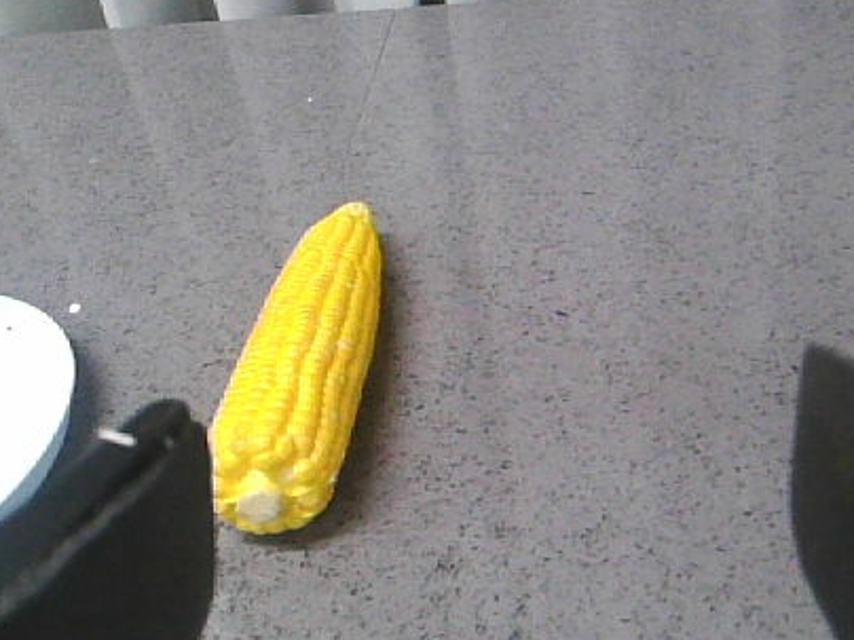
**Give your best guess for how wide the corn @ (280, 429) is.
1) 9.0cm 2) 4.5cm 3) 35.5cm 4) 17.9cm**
2

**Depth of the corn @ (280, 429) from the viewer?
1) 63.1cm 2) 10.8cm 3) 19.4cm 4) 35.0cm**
4

